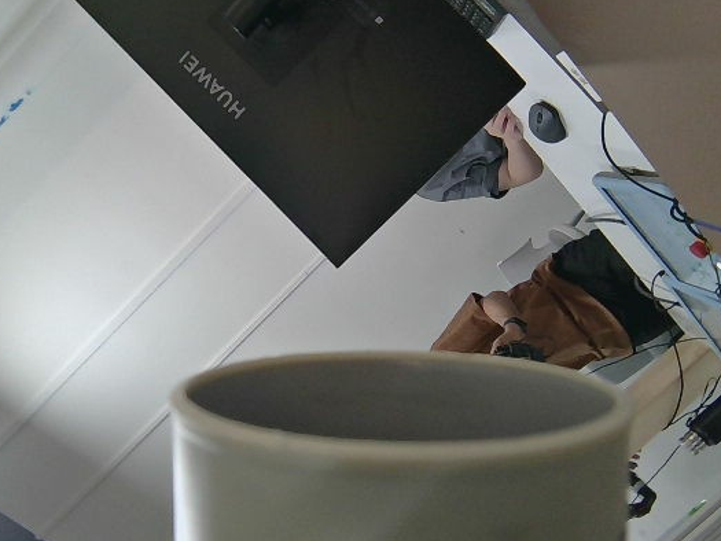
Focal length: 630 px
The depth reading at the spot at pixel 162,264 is 2.8m.
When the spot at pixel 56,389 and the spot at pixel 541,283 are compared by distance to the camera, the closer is the spot at pixel 541,283.
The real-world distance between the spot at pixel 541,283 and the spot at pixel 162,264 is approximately 1.6m.
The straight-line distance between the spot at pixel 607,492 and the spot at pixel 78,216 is 2.9m.
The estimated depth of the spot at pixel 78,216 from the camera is 2.7m.
